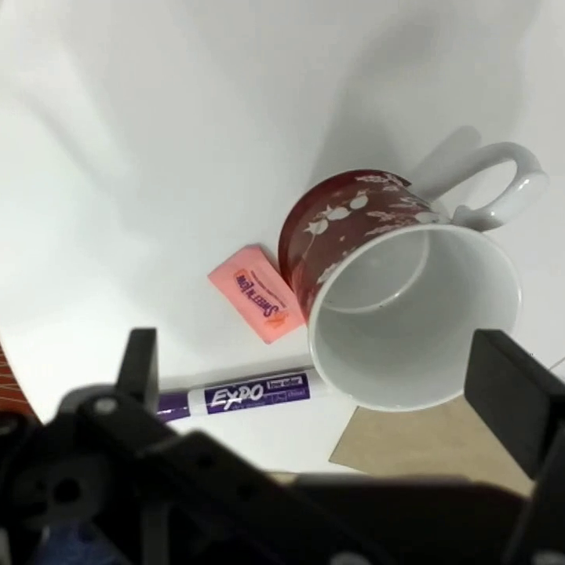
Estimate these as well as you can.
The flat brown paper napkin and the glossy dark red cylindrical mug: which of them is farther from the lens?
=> The flat brown paper napkin
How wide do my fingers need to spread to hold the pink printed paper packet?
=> 3.3 cm
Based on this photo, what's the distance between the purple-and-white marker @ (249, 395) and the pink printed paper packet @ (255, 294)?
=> 6.5 cm
